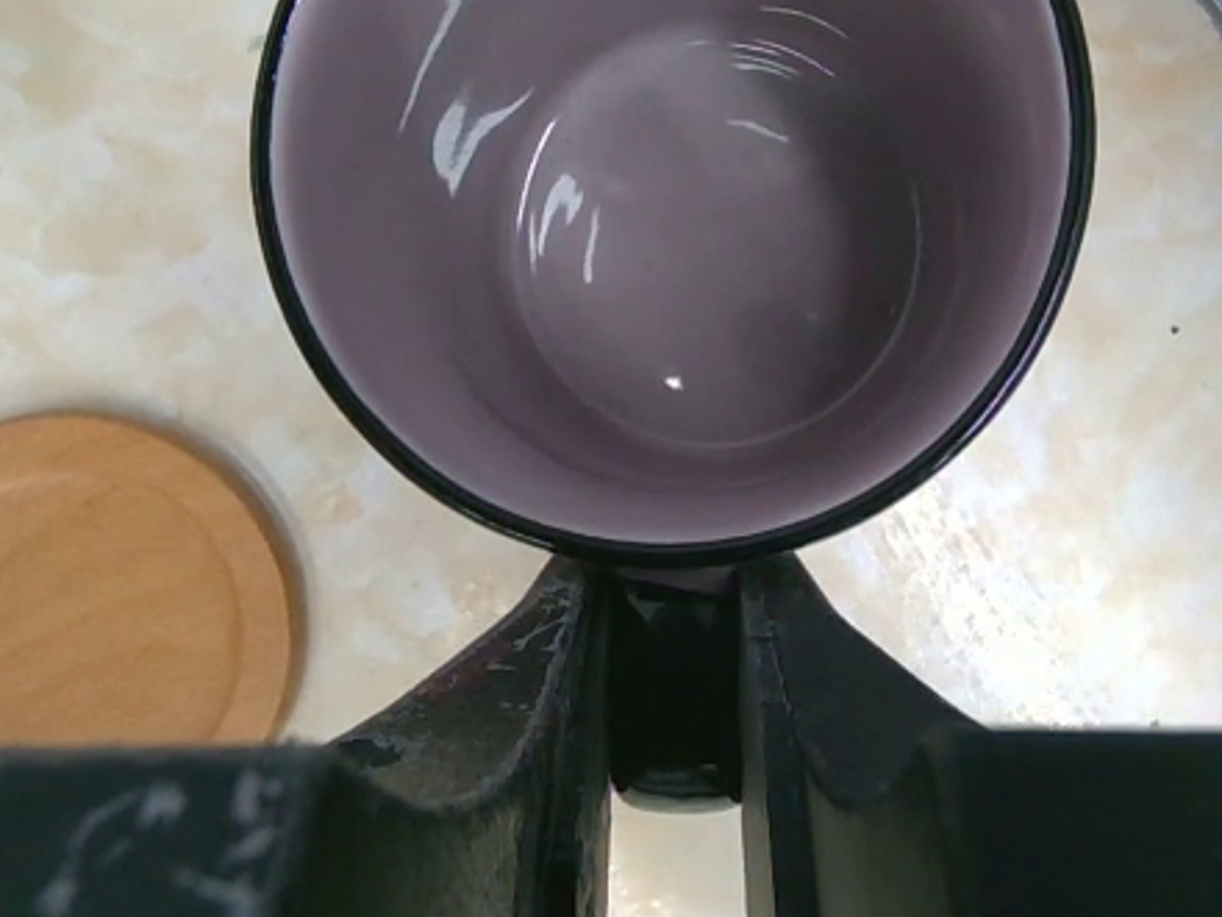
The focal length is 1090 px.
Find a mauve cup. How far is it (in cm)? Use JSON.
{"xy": [676, 101], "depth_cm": 15.5}
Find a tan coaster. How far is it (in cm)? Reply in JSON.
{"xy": [65, 584], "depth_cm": 21.4}
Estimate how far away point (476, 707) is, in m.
0.086
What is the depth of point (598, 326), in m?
0.157
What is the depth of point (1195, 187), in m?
0.231
